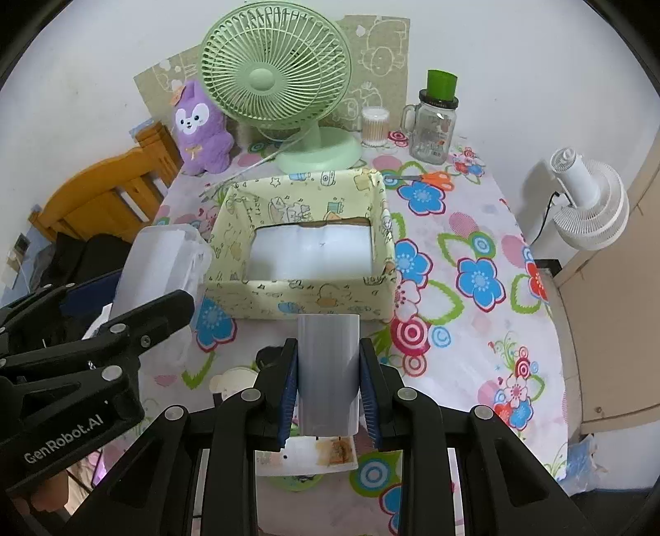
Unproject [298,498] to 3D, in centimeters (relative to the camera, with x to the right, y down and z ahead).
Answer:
(-3.3, 24.2, 20.6)

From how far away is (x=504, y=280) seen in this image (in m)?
0.305

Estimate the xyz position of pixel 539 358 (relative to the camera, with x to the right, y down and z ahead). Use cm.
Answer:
(28.8, 10.4, 24.5)

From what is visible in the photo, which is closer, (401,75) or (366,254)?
(366,254)

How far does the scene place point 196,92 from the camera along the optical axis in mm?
361

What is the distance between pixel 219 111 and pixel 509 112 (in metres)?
0.676

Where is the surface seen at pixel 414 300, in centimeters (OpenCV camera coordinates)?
(10.9, 2.3, 30.7)

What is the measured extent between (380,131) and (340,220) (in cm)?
24.4

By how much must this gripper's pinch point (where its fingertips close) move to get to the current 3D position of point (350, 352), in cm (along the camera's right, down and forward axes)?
(0.8, -0.7, -2.5)

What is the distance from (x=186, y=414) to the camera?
0.060m

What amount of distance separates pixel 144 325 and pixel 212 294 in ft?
0.545

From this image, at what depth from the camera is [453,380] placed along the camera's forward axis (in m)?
0.255

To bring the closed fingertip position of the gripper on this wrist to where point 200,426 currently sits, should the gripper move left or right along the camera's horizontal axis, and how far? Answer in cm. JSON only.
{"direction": "left", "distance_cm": 3.9}

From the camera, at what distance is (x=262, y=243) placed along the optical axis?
360 mm

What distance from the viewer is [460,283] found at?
311mm

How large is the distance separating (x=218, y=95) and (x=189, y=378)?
1.290ft

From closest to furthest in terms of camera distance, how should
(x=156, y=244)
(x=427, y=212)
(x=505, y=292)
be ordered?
(x=156, y=244), (x=505, y=292), (x=427, y=212)

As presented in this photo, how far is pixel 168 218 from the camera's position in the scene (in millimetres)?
435

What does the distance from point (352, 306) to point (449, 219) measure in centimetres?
23.6

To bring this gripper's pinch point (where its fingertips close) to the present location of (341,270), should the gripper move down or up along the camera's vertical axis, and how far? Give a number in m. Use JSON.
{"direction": "up", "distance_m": 0.052}

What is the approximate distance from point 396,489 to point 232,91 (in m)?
0.529

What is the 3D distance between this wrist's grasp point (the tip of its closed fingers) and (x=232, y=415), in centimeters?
7.3

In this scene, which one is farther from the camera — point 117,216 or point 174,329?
point 117,216

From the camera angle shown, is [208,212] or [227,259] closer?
[227,259]

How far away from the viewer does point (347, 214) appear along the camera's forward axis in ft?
1.117

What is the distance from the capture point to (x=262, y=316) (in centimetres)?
29.5

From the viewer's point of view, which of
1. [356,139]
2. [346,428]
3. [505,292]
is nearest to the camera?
[346,428]
